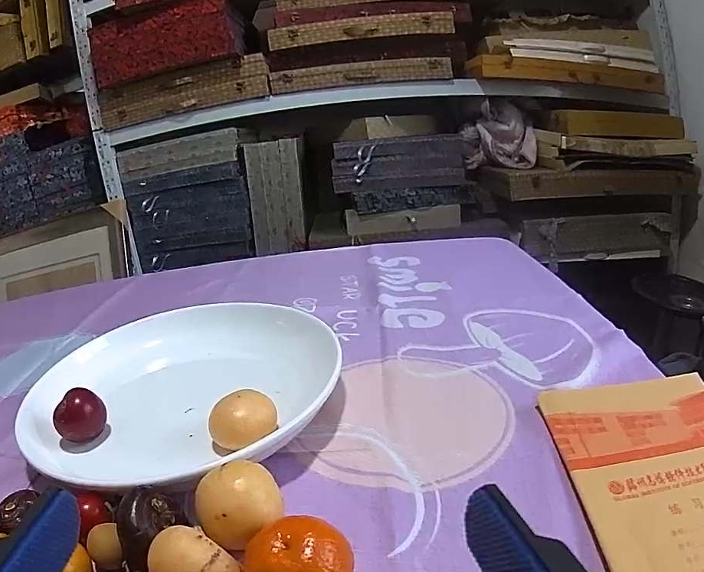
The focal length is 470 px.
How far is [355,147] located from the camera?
1364 mm

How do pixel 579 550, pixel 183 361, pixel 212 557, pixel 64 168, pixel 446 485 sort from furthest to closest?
pixel 64 168
pixel 183 361
pixel 446 485
pixel 579 550
pixel 212 557

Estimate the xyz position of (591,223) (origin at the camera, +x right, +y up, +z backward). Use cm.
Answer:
(73.8, 21.1, -130.4)

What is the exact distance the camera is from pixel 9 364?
1.498 feet

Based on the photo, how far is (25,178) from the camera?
137.3cm

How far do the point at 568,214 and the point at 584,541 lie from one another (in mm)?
1314

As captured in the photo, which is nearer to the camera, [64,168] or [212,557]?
[212,557]

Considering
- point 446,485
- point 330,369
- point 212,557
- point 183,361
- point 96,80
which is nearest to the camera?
point 212,557

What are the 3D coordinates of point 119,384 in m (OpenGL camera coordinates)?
(-0.206, -0.084, -0.376)

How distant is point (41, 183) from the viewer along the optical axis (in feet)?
4.537

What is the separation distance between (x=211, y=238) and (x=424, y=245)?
904mm

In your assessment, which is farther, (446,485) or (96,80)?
(96,80)

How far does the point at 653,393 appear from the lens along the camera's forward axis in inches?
11.73

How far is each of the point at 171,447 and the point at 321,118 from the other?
136.0 centimetres

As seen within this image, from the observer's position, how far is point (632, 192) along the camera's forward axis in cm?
126.4

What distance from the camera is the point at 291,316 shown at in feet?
1.357

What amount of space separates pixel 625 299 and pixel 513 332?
1.225 m

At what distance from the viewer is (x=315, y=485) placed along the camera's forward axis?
0.259 meters

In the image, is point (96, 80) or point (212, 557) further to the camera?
point (96, 80)

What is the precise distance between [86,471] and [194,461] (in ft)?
0.255

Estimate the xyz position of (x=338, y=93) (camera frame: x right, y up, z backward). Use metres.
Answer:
(-0.020, 0.564, -1.293)

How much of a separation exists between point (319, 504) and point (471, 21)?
1.472m

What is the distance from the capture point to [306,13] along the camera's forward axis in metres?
1.243
